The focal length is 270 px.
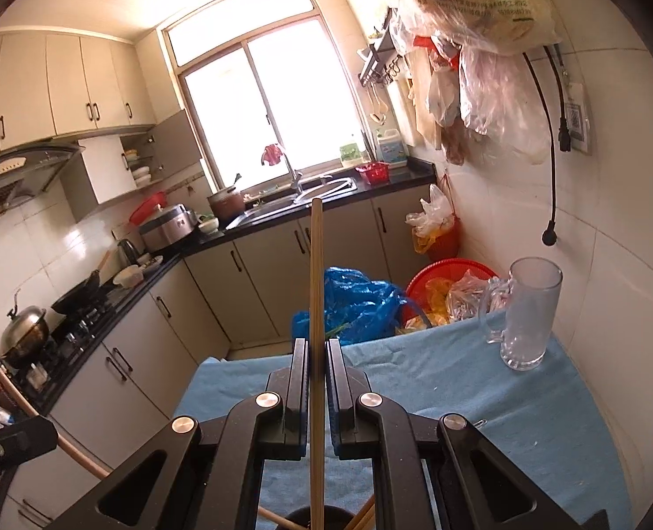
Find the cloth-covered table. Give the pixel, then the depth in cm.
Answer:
[450, 391], 33.0 cm

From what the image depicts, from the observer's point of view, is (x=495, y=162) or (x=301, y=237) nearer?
(x=495, y=162)

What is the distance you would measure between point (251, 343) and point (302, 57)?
6.544 feet

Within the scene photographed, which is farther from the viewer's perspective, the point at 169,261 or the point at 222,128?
the point at 222,128

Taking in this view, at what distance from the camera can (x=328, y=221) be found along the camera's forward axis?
4.285ft

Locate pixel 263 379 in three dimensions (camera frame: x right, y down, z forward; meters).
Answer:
(-0.116, 0.211, 0.457)

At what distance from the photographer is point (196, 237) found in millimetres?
1515

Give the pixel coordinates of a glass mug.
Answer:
[529,316]

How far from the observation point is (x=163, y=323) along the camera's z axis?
1.137 meters

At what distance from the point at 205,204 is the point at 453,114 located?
171.8cm

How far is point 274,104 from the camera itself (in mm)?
1598

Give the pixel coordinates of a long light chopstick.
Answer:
[316,258]

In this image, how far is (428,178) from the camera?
1.177 m

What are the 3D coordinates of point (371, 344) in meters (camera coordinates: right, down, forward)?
(0.082, 0.141, 0.464)

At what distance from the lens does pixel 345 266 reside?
1.407 metres

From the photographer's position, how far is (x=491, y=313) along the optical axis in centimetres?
42.6

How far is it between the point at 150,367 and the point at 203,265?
665 millimetres

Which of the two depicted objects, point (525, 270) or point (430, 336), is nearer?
point (525, 270)

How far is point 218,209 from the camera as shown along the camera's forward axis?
1617 millimetres

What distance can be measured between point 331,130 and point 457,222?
1.083 metres
